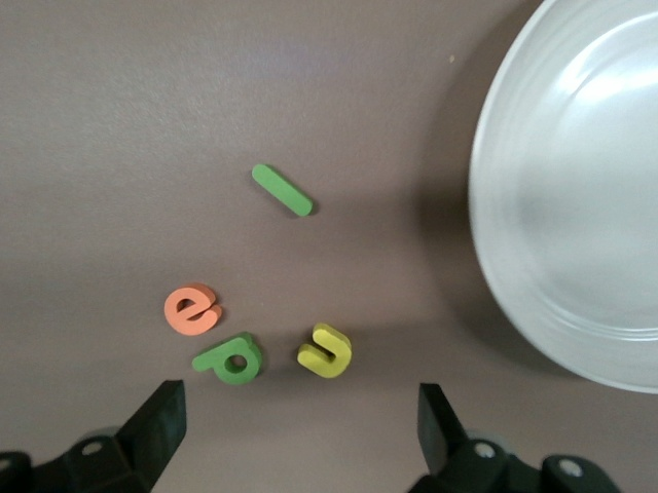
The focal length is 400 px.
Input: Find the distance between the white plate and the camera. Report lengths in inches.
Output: The white plate is at a depth of 7.2 inches.
